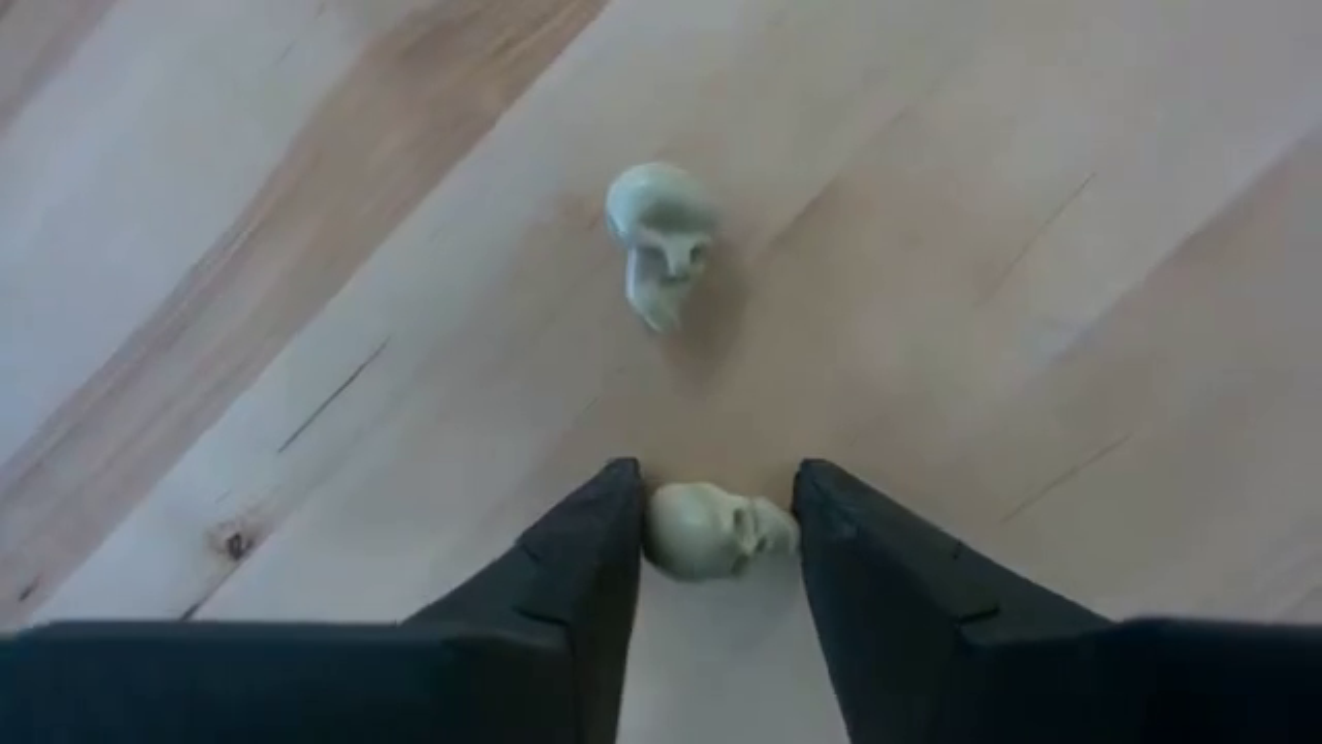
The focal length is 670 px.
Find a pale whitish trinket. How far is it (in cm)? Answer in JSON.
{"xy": [657, 199], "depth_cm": 9.6}
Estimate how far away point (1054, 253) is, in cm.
10.0
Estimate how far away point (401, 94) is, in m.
0.101
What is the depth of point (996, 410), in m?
0.103
